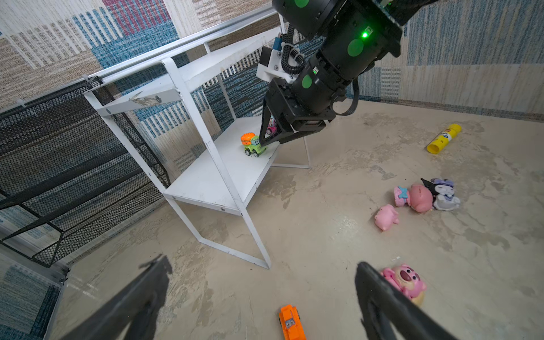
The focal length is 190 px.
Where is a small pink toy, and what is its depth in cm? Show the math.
Position in the image: (386, 217)
Edge pixels: (375, 223), (396, 211)
Size in the image = √((396 - 375)² + (223 - 211)²) = 24 px
Actual size ≈ 4.3 cm
Distance = focal length · actual size / size in the image = 190 · 4.3 / 24 = 34.0 cm
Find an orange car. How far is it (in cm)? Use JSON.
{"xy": [289, 319], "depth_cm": 28.0}
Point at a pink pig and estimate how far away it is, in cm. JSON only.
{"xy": [401, 276], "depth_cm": 26.6}
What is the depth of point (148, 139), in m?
0.605
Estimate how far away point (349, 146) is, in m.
0.571
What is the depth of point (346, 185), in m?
0.466
